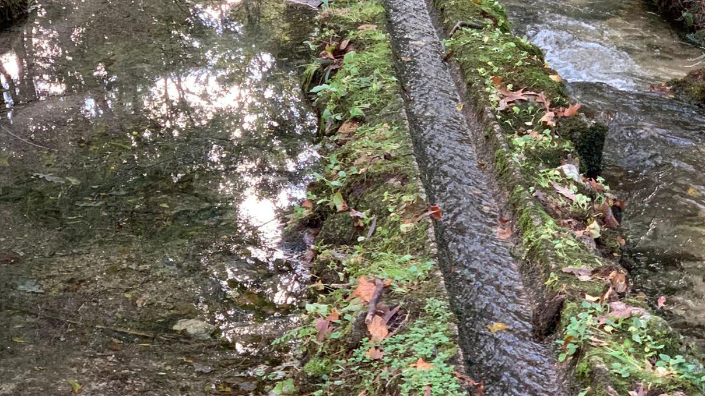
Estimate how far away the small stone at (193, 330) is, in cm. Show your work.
Endpoints: (173, 324), (210, 337)
Real size ~ 15.7 cm
Size in pixels = sqrt((210 - 173)**2 + (337 - 324)**2) = 39 px
Focal length ~ 790 px
Distance from the camera = focal length * real size / size in pixels = 790 * 15.7 / 39 = 318.0 cm
